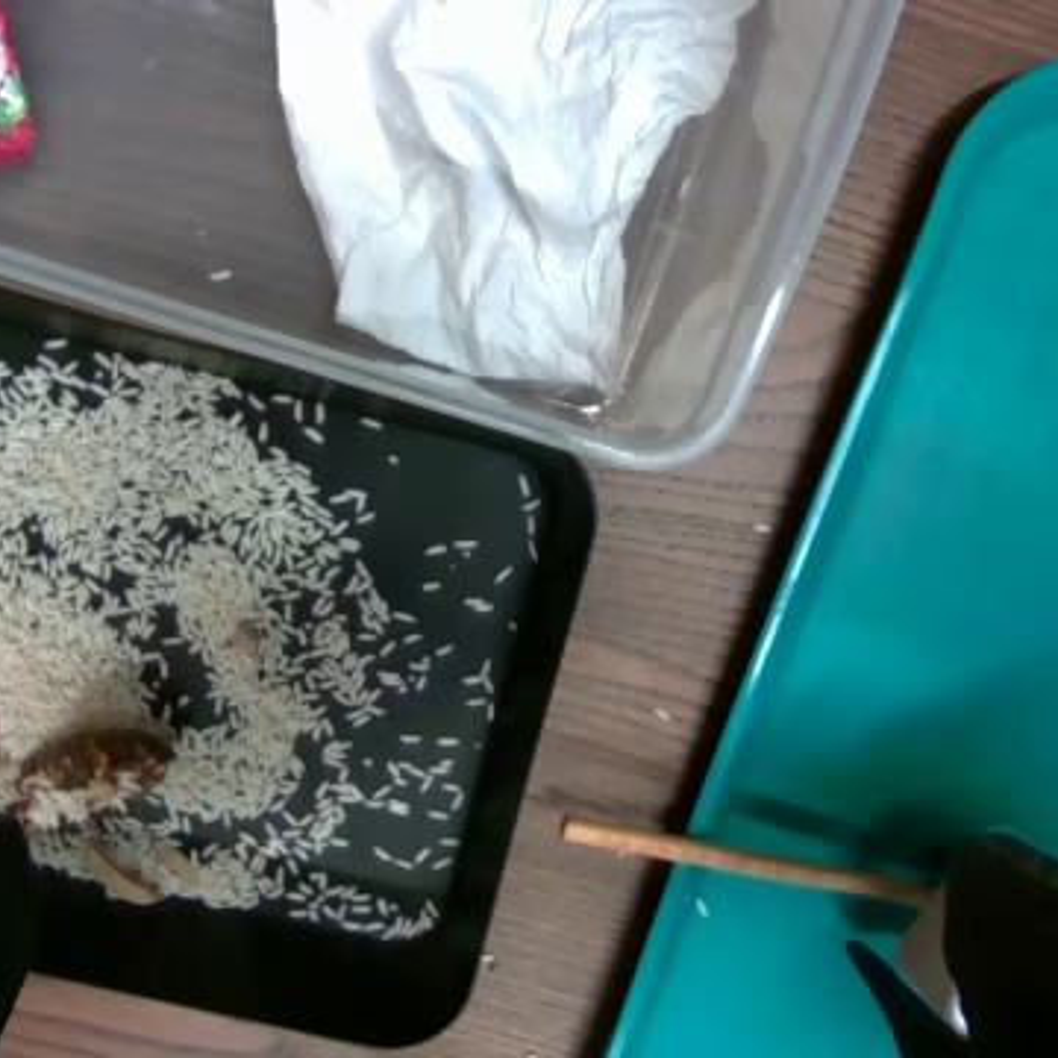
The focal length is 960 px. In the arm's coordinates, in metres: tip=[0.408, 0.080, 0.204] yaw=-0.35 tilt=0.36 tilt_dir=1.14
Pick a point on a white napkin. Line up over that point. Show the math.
White napkin: pixel (483, 113)
Going straight down, the gripper lands at: (473, 577)
Gap right in the image: about 0.001 m
Gap up in the image: about 0.130 m
Image right, in the arm's axes = (cos(yaw), sin(yaw)) = (cos(-0.35), sin(-0.35)) = (0.939, -0.343)
Image up, in the arm's axes = (-sin(yaw), cos(yaw)) = (0.343, 0.939)
Move = gap right * image right + gap up * image up = 0.001 * (0.939, -0.343) + 0.130 * (0.343, 0.939) = (0.046, 0.122) m
New position = tip + move = (0.408, 0.080) + (0.046, 0.122) = (0.454, 0.202) m
Length of the move = sqrt(0.046^2 + 0.122^2) = 0.130 m
Already lined up (within 0.02 m)? 0.130 >= 0.02, so no
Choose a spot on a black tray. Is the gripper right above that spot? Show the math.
Black tray: pixel (248, 965)
Going straight down, the gripper lands at: (473, 577)
Gap right in the image: about -0.073 m
Gap up in the image: about -0.132 m
Image right, in the arm's axes = (cos(yaw), sin(yaw)) = (cos(-0.35), sin(-0.35)) = (0.939, -0.343)
Image up, in the arm's axes = (-sin(yaw), cos(yaw)) = (0.343, 0.939)
Move = gap right * image right + gap up * image up = -0.073 * (0.939, -0.343) + (-0.132) * (0.343, 0.939) = (-0.114, -0.099) m
New position = tip + move = (0.408, 0.080) + (-0.114, -0.099) = (0.294, -0.019) m
Length of the move = sqrt((-0.114)^2 + (-0.099)^2) = 0.151 m
Lined up (within 0.02 m)? 0.151 >= 0.02, so no
